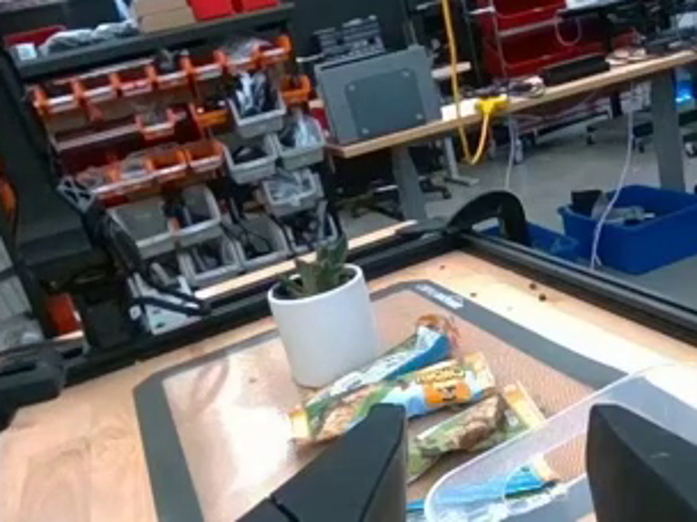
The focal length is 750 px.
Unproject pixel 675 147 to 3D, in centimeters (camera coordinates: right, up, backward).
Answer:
(140.3, 48.7, -309.2)

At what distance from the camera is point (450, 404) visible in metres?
0.477

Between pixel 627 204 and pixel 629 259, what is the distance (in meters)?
0.388

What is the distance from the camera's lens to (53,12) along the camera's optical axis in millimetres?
3936

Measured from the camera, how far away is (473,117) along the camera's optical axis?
243.7cm

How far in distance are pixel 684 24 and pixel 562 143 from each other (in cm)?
125.2

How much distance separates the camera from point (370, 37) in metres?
4.898

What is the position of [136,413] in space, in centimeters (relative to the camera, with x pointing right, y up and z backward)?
(-16.9, -12.4, -61.6)

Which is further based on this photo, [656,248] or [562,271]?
[656,248]

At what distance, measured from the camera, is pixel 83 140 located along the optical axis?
7.508 ft

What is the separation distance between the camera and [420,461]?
0.413m

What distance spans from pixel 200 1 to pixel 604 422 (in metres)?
2.362

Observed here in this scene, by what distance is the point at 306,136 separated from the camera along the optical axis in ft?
7.779

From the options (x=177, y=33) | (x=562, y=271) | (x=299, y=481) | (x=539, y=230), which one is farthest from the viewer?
(x=539, y=230)

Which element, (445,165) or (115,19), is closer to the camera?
(115,19)

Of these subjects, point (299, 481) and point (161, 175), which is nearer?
point (299, 481)

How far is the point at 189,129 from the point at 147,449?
1884 millimetres

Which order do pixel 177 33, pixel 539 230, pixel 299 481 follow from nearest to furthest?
pixel 299 481
pixel 177 33
pixel 539 230

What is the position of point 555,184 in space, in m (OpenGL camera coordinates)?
(1.084, 0.397, -3.811)

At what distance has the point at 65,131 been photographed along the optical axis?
230.5 cm

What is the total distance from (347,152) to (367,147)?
6.7 centimetres

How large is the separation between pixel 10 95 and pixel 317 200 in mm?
1804

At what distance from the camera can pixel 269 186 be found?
2.368m
